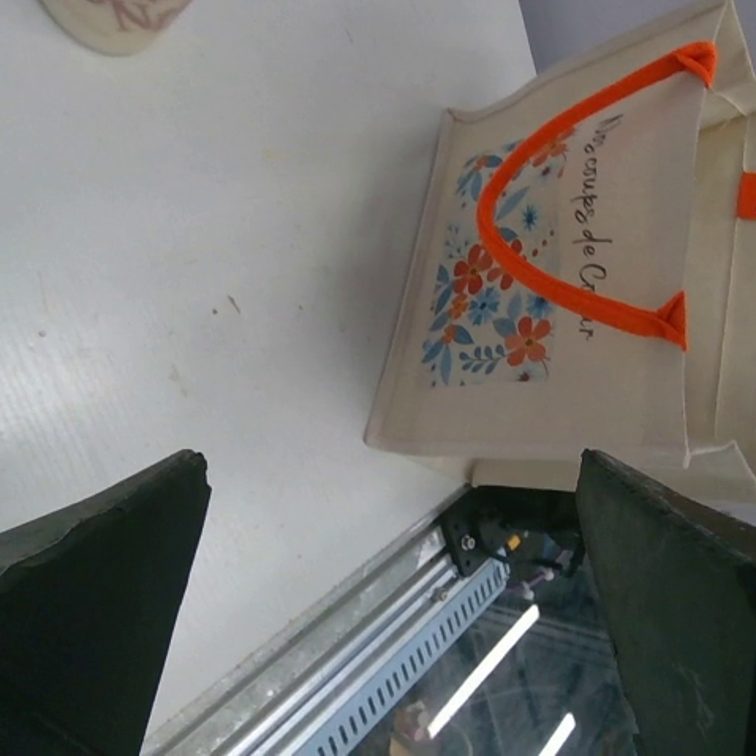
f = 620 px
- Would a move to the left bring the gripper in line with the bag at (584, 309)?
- no
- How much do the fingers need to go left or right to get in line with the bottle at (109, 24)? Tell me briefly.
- 16.7 cm left or so.
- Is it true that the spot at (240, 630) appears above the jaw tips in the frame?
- No.
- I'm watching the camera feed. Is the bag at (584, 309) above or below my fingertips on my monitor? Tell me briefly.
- In the photo, the bag at (584, 309) is above the fingertips.
